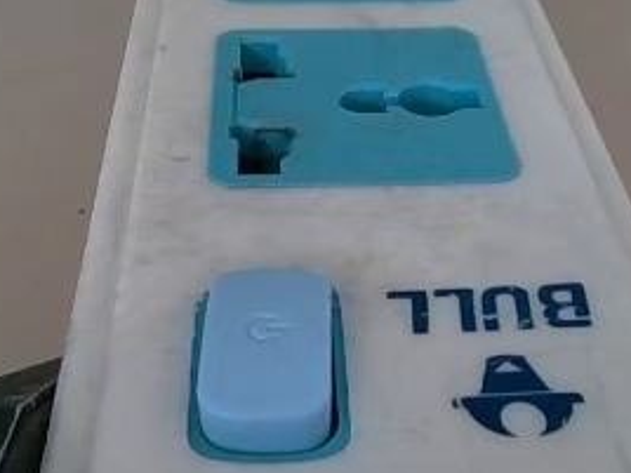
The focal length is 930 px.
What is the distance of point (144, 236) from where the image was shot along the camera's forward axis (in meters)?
0.090

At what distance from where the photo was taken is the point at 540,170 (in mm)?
98

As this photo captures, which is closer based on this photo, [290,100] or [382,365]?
[382,365]

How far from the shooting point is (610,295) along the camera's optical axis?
0.083 metres

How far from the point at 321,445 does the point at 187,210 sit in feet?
0.105

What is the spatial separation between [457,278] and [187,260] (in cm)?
2.5

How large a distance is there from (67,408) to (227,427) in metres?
0.014

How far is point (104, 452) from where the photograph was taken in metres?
0.069

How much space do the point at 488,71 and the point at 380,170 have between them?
0.082ft

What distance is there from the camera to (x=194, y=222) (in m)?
0.091

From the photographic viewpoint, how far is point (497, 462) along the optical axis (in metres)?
0.069

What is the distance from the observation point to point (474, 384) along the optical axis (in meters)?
0.075

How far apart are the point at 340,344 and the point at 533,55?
0.057m

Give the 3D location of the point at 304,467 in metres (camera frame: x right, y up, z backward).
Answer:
(-0.001, -0.017, -0.069)

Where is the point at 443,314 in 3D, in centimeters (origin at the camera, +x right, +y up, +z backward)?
(1.1, -0.7, -8.1)

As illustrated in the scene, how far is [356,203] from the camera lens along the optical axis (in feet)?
0.306

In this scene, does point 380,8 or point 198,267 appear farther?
point 380,8

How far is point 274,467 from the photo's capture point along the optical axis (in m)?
0.069

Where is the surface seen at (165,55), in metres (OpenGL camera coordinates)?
(-0.019, 0.022, -0.117)

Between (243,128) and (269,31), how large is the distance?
0.021 meters

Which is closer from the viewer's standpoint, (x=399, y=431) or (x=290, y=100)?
(x=399, y=431)
